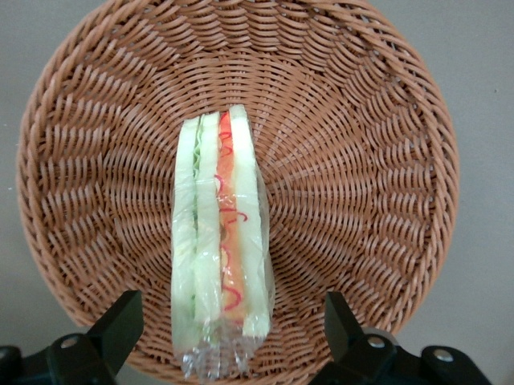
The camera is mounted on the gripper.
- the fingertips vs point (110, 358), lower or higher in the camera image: Higher
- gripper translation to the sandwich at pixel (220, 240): Left: 0.8 cm, up: 3.1 cm and forward: 0.0 cm
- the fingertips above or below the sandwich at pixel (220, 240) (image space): Below
